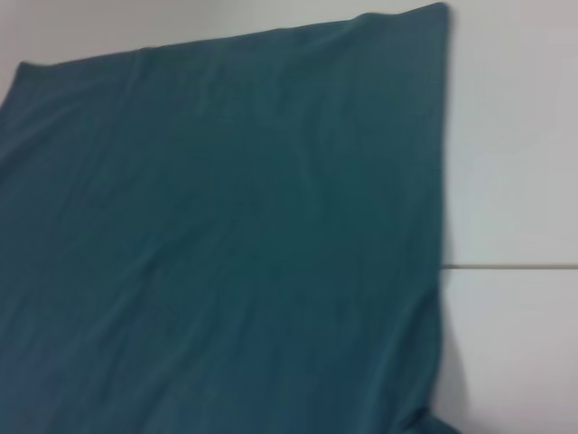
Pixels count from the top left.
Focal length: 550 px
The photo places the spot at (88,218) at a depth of 0.508 metres.
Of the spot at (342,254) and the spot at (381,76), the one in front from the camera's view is the spot at (342,254).
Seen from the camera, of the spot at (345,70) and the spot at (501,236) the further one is the spot at (345,70).
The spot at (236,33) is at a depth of 0.638 metres.
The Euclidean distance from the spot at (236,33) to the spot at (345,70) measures 0.167 metres.
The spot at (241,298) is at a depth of 0.407 metres.
